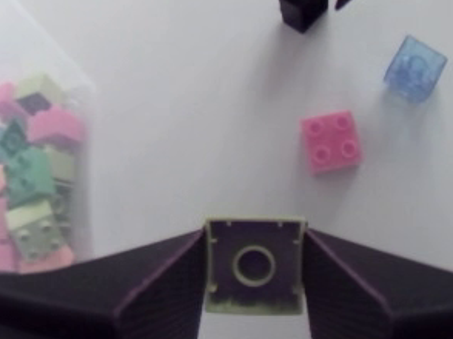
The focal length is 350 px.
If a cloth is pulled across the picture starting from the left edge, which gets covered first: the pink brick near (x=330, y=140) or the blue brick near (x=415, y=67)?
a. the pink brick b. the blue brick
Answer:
a
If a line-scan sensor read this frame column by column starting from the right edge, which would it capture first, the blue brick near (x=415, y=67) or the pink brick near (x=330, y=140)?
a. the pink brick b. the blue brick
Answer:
b
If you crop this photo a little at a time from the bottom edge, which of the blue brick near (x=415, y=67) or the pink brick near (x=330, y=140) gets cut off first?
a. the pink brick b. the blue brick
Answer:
a
